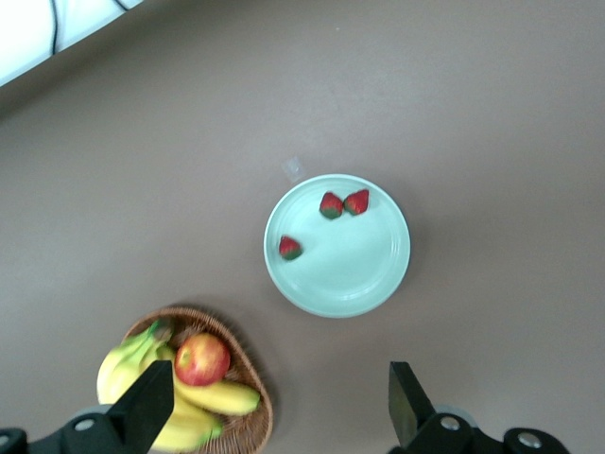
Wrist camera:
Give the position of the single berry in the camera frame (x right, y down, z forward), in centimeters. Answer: [-1.9, 2.4, 50.6]
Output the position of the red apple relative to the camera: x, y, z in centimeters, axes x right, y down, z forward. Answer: [-14.5, 18.0, 51.0]
